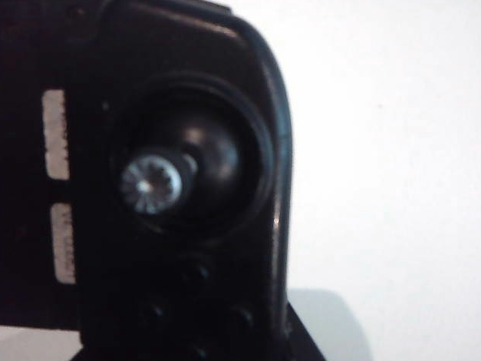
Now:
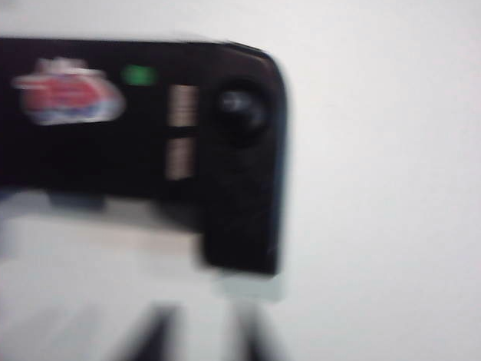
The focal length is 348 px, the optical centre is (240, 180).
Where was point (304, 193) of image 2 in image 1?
[313, 259]
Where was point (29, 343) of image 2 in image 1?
out of view
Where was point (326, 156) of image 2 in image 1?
[351, 195]
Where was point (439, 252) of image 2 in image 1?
out of view
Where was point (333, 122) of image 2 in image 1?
[363, 134]
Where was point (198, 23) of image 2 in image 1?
out of view
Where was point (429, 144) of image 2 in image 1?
out of view
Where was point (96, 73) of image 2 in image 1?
out of view
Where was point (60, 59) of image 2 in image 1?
out of view
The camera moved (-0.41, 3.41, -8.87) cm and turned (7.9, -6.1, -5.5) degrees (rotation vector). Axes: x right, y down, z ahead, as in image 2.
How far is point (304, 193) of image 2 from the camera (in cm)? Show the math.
Same point in image 1: (313, 259)
Lens distortion: small
Corrected for the turn = (313, 259) rotated by (-7.9, 6.1, 5.5) degrees = (346, 324)
Parallax in y = 324 - 193 = 131 px
Pixels from centre = 324 - 180 = 144 px
Depth = (focal length * move down - pixels from centre * move ahead) / parallax = (348 * 3.41 - 144 * (-8.87)) / 131 = (1186.68 - (-1277.28)) / 131 = 2463.96 / 131 = 18.8 cm
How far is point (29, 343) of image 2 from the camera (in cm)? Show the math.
Same point in image 1: out of view, so can't triangulate
Depth: about 24.4 cm
